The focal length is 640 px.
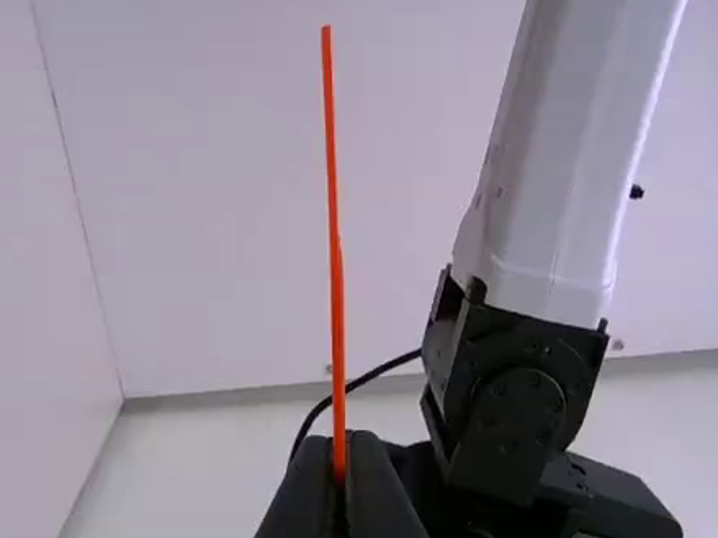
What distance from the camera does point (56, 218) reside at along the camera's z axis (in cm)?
74.2

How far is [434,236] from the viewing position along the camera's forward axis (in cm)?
86.5

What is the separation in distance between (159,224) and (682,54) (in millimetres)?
693

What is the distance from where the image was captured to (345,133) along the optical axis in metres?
0.802

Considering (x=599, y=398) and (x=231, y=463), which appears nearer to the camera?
(x=231, y=463)

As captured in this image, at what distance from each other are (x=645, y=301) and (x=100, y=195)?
0.758 meters

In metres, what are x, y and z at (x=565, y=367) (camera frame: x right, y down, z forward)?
(0.080, 0.038, 0.253)

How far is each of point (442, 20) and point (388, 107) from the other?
4.75 inches

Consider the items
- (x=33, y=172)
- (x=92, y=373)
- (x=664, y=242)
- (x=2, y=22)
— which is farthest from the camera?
(x=664, y=242)

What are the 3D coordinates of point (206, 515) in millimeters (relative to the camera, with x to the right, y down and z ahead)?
(-178, 288, 759)

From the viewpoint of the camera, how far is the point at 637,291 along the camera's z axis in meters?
0.915

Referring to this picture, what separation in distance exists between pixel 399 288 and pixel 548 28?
0.668m

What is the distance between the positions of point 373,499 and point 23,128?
0.722 m

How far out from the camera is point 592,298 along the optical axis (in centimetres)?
25.0

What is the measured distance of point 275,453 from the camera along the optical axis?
851 millimetres

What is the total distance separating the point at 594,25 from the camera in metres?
0.231

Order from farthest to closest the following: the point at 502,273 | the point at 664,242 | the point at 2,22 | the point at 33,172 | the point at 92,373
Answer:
1. the point at 664,242
2. the point at 92,373
3. the point at 33,172
4. the point at 2,22
5. the point at 502,273

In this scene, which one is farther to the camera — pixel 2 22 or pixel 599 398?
pixel 599 398

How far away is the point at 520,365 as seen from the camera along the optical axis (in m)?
0.251

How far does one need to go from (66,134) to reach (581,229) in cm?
70.7

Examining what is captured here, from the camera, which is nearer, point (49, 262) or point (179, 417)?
point (49, 262)

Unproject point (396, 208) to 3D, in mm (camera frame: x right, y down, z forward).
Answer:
(49, -80, 847)

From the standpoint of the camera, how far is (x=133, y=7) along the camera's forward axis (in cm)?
72.4
